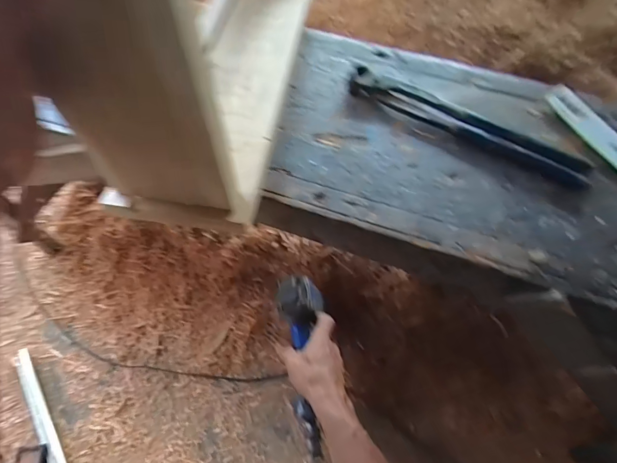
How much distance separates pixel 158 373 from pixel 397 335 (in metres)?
0.46

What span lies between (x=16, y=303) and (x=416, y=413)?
32.30 inches

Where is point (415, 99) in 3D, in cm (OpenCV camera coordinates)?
(11.2, -13.7, 36.8)

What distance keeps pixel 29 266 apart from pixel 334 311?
2.180 ft

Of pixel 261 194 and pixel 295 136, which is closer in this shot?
pixel 261 194

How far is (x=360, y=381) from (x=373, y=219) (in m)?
0.46

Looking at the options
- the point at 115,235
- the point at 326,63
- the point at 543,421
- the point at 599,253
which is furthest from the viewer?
the point at 115,235

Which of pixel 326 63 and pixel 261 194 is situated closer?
pixel 261 194

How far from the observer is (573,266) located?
0.28 meters

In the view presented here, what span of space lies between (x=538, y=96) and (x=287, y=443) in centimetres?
63.9

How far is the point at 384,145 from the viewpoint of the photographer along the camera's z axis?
347 mm

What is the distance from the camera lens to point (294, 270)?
0.65 m

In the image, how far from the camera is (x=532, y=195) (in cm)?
32.5

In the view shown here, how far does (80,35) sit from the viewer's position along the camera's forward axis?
6.45 inches

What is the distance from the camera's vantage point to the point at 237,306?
0.71m

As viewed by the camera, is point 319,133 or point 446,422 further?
point 446,422

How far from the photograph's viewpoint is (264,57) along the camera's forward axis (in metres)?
0.38

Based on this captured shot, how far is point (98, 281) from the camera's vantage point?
2.462 ft

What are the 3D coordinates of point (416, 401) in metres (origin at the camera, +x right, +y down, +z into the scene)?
(0.196, 0.307, 0.640)

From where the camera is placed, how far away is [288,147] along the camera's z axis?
34.2cm

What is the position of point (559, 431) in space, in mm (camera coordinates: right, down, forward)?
(406, 322, 572)

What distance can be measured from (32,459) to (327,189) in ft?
2.25

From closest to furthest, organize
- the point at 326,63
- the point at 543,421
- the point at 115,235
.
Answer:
the point at 326,63 < the point at 543,421 < the point at 115,235
